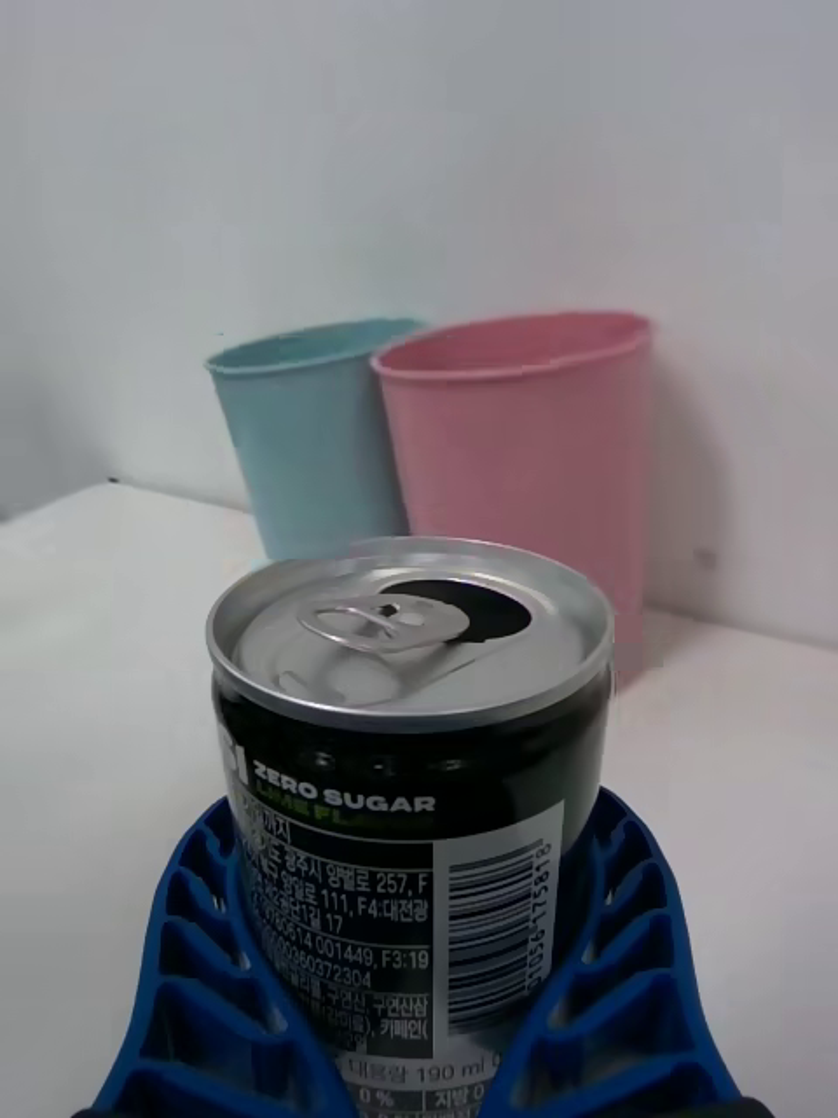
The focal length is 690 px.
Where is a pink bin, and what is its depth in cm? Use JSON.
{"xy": [557, 437], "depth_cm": 35.1}
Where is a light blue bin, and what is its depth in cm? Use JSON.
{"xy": [309, 432], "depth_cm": 45.4}
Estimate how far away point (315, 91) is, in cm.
51.2
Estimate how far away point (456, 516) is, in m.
0.39
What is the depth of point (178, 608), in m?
0.64
